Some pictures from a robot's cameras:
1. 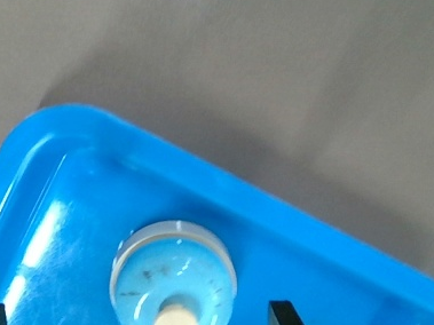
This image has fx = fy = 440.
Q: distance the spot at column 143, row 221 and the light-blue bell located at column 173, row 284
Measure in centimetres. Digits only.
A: 4
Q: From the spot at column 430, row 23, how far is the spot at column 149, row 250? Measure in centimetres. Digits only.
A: 17
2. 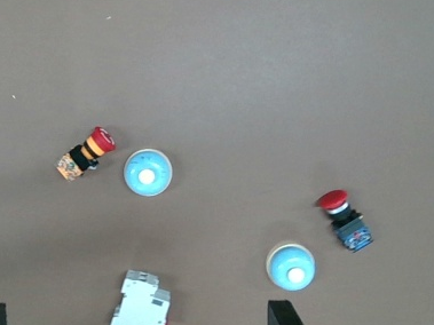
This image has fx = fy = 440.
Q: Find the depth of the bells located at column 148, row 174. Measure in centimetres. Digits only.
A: 56
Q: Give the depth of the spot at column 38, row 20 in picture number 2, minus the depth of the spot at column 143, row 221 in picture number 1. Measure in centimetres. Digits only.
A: 34
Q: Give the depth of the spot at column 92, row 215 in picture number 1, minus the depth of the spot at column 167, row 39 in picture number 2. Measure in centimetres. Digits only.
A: -36
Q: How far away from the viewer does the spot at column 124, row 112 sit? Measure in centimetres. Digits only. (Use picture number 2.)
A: 59
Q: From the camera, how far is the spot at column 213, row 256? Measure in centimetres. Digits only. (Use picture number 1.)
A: 21
